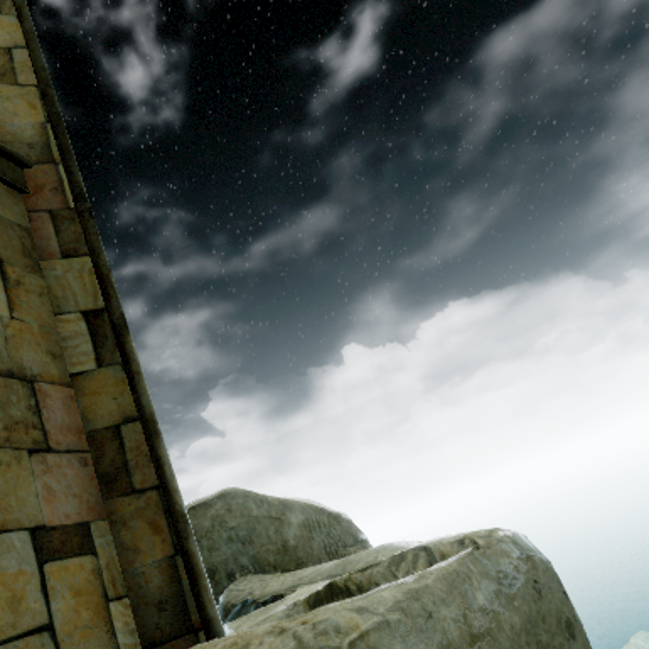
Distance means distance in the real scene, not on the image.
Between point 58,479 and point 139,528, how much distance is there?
54cm

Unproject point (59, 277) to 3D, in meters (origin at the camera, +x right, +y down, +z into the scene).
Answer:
(-1.78, -0.30, 3.44)

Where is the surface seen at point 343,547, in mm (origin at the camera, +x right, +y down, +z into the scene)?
(335, 4653, 10874)

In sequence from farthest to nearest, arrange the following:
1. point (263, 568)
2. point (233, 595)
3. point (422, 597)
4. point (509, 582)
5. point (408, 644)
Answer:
point (263, 568)
point (233, 595)
point (509, 582)
point (422, 597)
point (408, 644)

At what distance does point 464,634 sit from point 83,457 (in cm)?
218

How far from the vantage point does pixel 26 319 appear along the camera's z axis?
9.93ft

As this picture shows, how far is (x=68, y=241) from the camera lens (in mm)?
3607

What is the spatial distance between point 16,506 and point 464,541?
247 cm

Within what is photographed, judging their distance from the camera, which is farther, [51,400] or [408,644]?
[51,400]

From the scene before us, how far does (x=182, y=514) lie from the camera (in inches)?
115

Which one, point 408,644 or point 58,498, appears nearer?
point 408,644

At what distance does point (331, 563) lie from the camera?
7.97 metres

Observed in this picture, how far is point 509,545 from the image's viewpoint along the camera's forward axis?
3272mm

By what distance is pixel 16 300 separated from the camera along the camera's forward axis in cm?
303

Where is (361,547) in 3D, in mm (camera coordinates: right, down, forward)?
(715, 4655, 10925)

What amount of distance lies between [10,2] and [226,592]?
8887 millimetres

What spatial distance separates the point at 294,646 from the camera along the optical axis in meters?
2.18

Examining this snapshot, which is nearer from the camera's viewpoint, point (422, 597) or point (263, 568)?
point (422, 597)

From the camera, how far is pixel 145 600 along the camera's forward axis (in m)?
2.67

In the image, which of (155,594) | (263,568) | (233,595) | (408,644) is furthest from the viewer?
(263,568)

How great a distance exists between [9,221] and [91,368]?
113 cm

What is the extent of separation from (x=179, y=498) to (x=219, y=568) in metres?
7.98

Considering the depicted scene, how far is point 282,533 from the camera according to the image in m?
10.6
